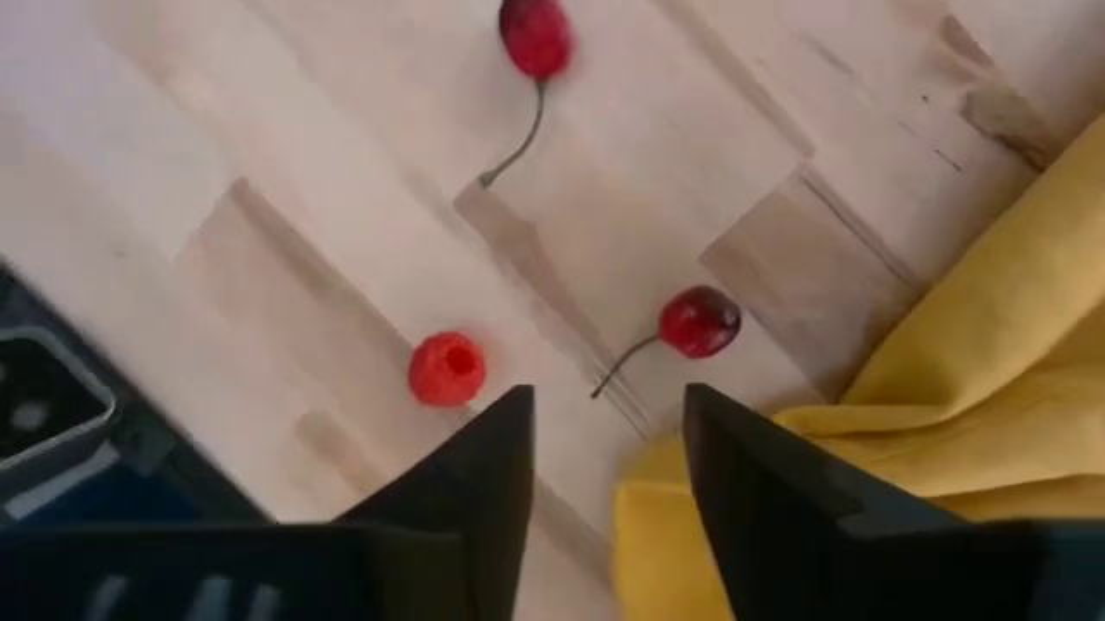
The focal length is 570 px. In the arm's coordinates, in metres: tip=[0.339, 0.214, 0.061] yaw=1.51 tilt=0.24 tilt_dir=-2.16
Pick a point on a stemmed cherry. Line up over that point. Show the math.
Stemmed cherry: at (694, 323)
Spot straight below the gripper: (640, 322)
Offset right in the picture ≈ 0.016 m
Offset up in the picture ≈ 0.005 m
Picture right, in the arm's axes = (cos(yaw), sin(yaw)) = (cos(1.51), sin(1.51)) = (0.061, 0.998)
Picture up, in the arm's axes = (-sin(yaw), cos(yaw)) = (-0.998, 0.061)
Move = offset right * picture right + offset up * picture up = 0.016 * (0.061, 0.998) + 0.005 * (-0.998, 0.061) = (-0.004, 0.016) m
Target = tip + move = (0.339, 0.214) + (-0.004, 0.016) = (0.335, 0.230) m
Distance to move = sqrt((-0.004)^2 + 0.016^2) = 0.016 m
Lined up before moving (within 0.02 m)? 0.016 < 0.02, so yes
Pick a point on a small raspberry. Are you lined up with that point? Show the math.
Small raspberry: at (448, 366)
Spot straight below the gripper: (640, 322)
Offset right in the picture ≈ -0.054 m
Offset up in the picture ≈ -0.011 m
Picture right, in the arm's axes = (cos(yaw), sin(yaw)) = (cos(1.51), sin(1.51)) = (0.061, 0.998)
Picture up, in the arm's axes = (-sin(yaw), cos(yaw)) = (-0.998, 0.061)
Move = offset right * picture right + offset up * picture up = -0.054 * (0.061, 0.998) + (-0.011) * (-0.998, 0.061) = (0.008, -0.055) m
Target = tip + move = (0.339, 0.214) + (0.008, -0.055) = (0.347, 0.159) m
Distance to move = sqrt(0.008^2 + (-0.055)^2) = 0.056 m
Lined up (within 0.02 m)? 0.056 >= 0.02, so no
